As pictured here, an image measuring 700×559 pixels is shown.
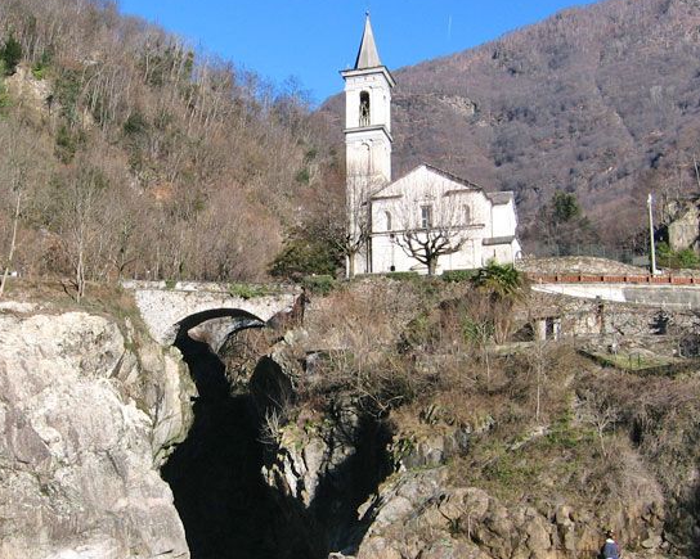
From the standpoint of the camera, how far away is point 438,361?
38.5m

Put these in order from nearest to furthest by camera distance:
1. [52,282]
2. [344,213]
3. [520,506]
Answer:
[520,506] → [52,282] → [344,213]

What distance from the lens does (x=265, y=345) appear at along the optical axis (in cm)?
4868

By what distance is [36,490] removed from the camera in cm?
3742

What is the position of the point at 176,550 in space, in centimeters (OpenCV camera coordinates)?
(-703, 1104, 4017)

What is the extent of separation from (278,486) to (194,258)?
1697 centimetres

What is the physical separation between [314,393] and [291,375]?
224 cm

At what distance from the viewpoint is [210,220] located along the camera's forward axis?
58650mm

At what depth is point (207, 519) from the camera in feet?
178

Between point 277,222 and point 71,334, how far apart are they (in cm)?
3085

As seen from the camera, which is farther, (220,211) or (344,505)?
(220,211)

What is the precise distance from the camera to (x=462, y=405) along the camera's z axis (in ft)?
117

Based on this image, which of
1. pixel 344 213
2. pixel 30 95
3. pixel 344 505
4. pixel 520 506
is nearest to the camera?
pixel 520 506

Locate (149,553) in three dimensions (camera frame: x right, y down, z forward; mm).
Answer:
(-7917, 10857, 39080)

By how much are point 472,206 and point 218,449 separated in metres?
19.9

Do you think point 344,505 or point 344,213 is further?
point 344,213

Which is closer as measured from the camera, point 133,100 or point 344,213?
point 344,213

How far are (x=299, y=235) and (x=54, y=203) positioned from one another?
606 inches

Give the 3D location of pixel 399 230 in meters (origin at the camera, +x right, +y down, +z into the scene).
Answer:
(2.80, -2.78, 57.23)

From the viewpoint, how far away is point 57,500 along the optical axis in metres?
37.6

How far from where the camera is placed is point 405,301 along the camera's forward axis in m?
47.5

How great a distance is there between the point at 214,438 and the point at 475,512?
89.0 feet

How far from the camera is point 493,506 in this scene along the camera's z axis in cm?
3169
